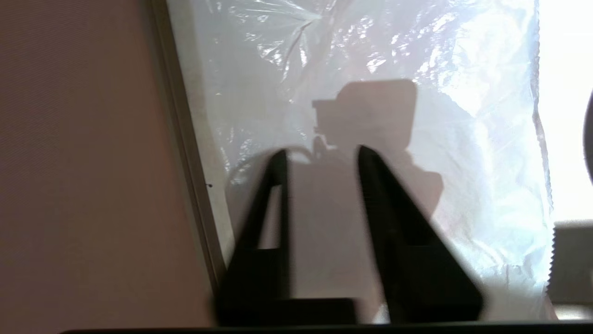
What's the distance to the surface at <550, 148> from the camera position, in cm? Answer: 28.1 cm
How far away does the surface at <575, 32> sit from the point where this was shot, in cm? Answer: 26.7 cm
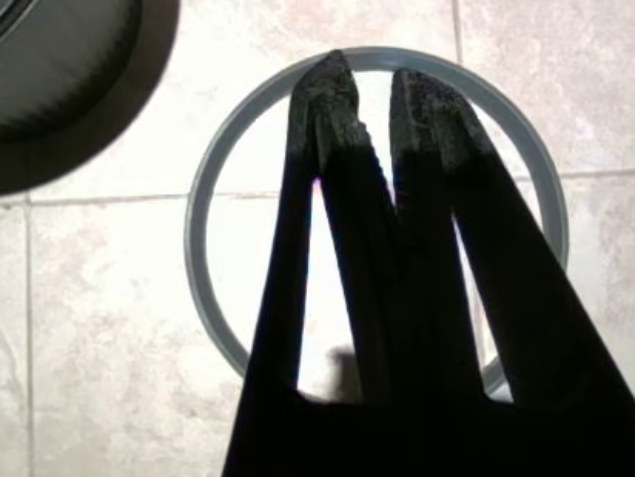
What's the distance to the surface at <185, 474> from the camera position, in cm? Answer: 68.9 cm
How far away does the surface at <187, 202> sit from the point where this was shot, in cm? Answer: 66.8 cm
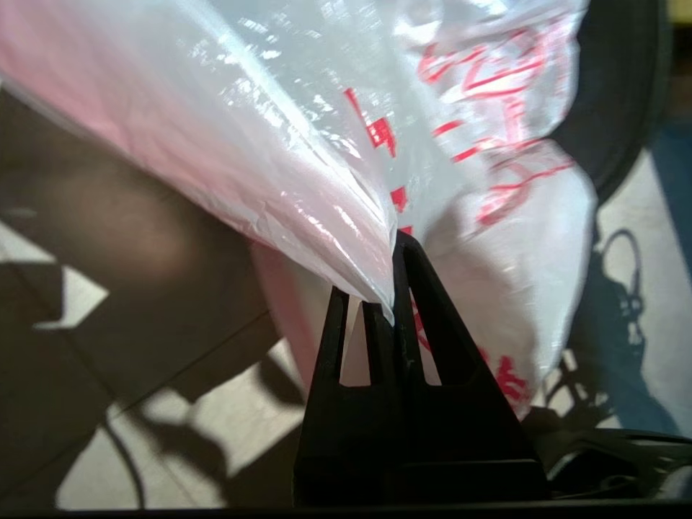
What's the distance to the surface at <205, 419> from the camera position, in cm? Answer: 42.6 cm
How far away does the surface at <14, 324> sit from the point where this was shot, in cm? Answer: 36.1 cm
